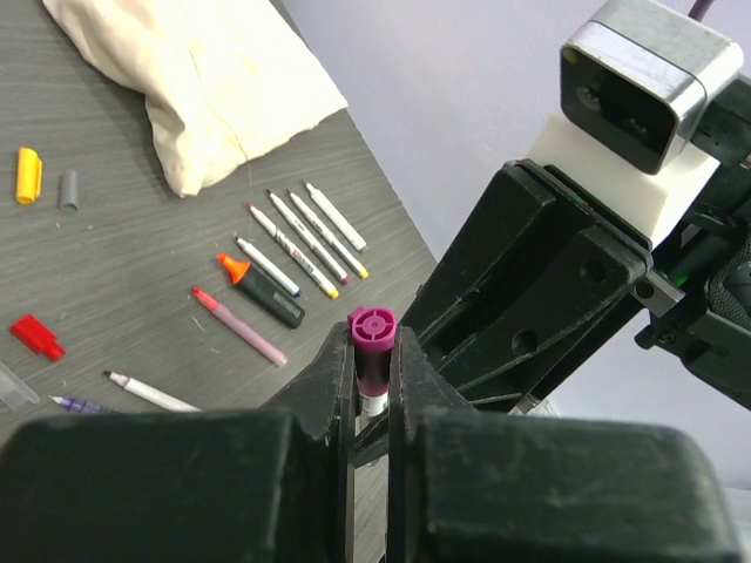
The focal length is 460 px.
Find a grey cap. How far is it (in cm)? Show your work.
Location: (68, 182)
Endpoints: (68, 170), (68, 210)
Apparent span = 210 − 170 = 40 px
True span ≈ 3.1 cm
Distance from the camera = focal length × true span ÷ apparent span = 460 × 3.1 ÷ 40 = 35.6 cm
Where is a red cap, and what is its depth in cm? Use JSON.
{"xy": [27, 329], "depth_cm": 29.3}
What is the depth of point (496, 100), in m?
0.610
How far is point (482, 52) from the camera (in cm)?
59.9
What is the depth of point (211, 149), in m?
0.422
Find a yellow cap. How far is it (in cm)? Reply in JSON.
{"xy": [29, 163], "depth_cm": 33.4}
